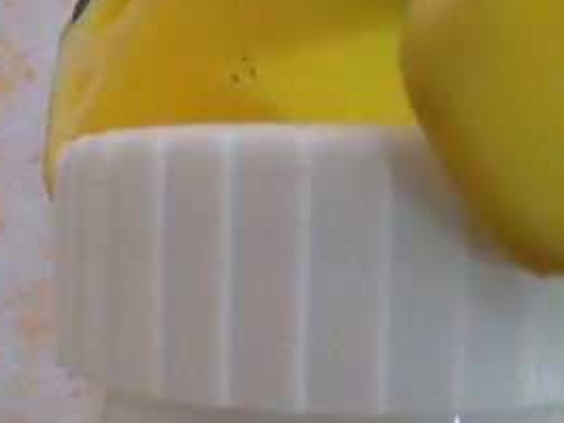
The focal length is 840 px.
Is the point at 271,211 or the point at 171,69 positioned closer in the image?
the point at 271,211

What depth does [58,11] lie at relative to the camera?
0.669m

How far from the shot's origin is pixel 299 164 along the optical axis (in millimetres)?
46

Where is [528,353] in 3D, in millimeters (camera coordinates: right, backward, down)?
(15, -50, 9)

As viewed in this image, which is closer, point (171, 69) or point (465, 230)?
point (465, 230)

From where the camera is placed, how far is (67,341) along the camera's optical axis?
0.192 feet

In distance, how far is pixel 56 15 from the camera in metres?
0.669

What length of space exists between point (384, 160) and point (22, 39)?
673mm

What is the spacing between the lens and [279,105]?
0.303 feet

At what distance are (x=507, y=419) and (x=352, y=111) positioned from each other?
5.3 cm

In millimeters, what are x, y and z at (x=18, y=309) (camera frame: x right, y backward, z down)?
(-220, -699, 82)

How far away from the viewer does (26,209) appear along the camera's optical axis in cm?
68.8

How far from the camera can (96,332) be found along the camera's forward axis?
5.5 cm

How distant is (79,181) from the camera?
0.057 meters

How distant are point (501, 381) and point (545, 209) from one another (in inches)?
0.45

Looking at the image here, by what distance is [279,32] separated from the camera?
0.310ft

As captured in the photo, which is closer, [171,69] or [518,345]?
[518,345]

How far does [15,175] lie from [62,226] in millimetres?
658

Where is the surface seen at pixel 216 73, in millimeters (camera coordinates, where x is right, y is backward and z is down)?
(-7, -89, -14)
